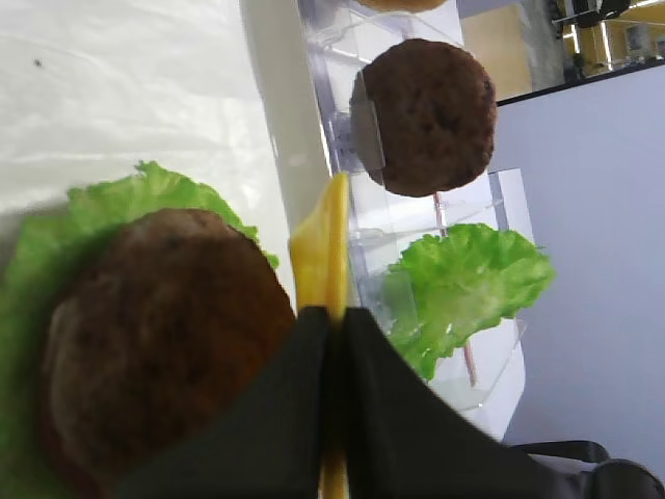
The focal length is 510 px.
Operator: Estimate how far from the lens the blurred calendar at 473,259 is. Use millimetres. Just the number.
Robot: Blurred calendar not found.
